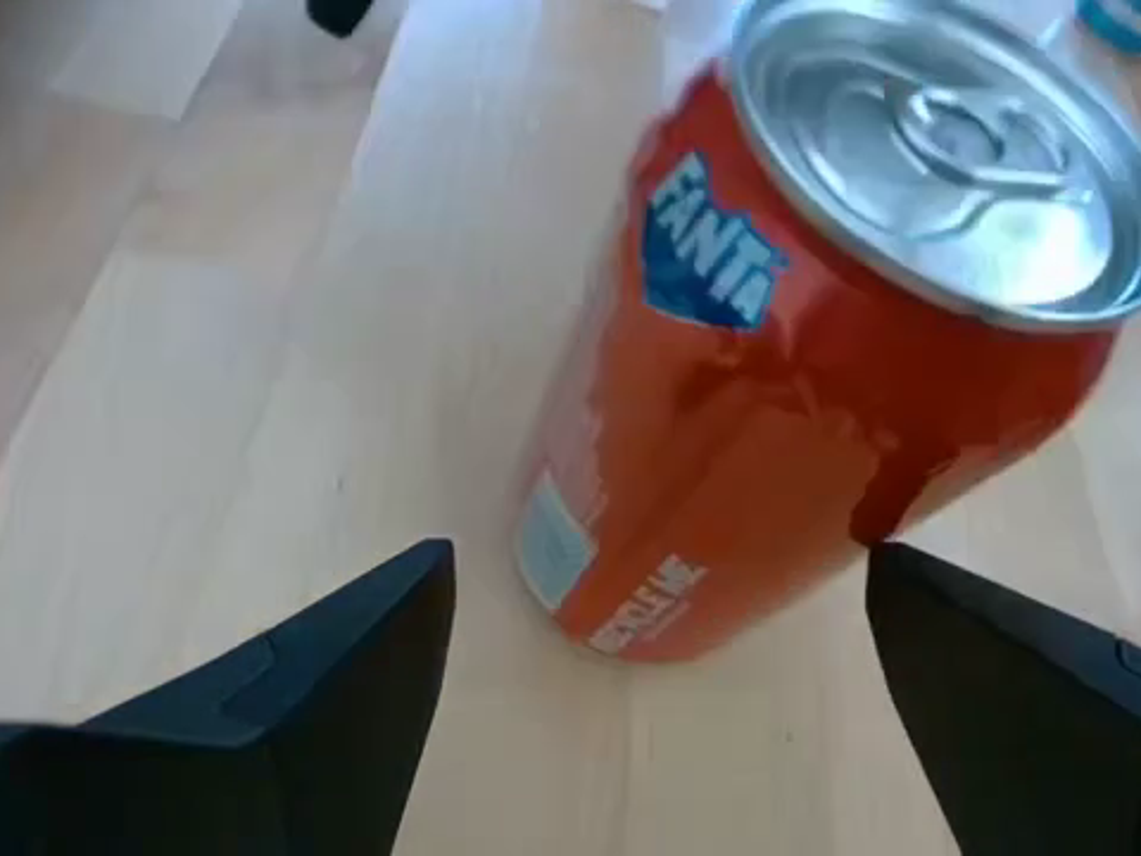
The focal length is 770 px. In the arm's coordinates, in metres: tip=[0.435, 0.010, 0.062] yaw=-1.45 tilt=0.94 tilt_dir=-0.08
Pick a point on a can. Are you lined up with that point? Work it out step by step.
Can: pixel (890, 250)
Where the gripper would land if lowered vertically: (556, 688)
Offset right in the picture ≈ 0.007 m
Offset up in the picture ≈ 0.013 m
Picture right, in the arm's axes = (cos(yaw), sin(yaw)) = (cos(-1.45), sin(-1.45)) = (0.121, -0.993)
Picture up, in the arm's axes = (-sin(yaw), cos(yaw)) = (0.993, 0.121)
Move = offset right * picture right + offset up * picture up = 0.007 * (0.121, -0.993) + 0.013 * (0.993, 0.121) = (0.014, -0.005) m
Goal = tip + move = (0.435, 0.010) + (0.014, -0.005) = (0.449, 0.005) m
Distance to move = sqrt(0.014^2 + (-0.005)^2) = 0.015 m
Lined up (within 0.02 m)? 0.015 < 0.02, so yes
